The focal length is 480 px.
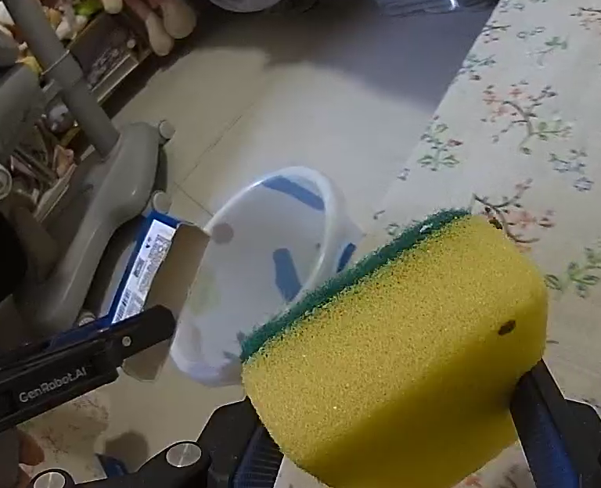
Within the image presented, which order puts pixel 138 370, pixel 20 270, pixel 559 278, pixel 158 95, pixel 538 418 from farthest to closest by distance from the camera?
pixel 158 95
pixel 20 270
pixel 138 370
pixel 559 278
pixel 538 418

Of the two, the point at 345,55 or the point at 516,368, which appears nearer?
the point at 516,368

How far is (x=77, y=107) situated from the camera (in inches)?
41.56

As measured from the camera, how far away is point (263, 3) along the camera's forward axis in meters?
1.115

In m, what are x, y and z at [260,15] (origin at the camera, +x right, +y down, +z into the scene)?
(-0.154, -0.723, 1.424)

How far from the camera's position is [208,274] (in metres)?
0.443

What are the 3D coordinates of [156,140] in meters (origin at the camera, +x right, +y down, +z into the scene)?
(-0.367, -0.252, 1.155)

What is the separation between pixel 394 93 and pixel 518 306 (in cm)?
85.5

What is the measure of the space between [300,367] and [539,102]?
0.273 meters

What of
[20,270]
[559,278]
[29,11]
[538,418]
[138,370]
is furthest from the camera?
[20,270]

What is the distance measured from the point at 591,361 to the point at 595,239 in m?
0.067

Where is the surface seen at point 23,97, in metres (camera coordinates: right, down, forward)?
(-0.594, -0.292, 0.858)

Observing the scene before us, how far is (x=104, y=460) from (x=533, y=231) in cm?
77.5

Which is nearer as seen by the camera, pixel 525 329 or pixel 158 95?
pixel 525 329

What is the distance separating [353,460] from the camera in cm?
8.9

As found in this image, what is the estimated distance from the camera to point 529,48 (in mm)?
319

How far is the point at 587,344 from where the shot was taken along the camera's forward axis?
192 mm

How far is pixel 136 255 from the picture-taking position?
11.41 inches

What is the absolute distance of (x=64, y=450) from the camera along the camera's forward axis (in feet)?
2.109

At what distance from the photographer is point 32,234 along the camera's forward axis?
1.017m

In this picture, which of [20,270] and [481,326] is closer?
[481,326]

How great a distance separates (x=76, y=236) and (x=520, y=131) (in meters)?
1.009

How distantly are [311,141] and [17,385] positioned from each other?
0.805 meters
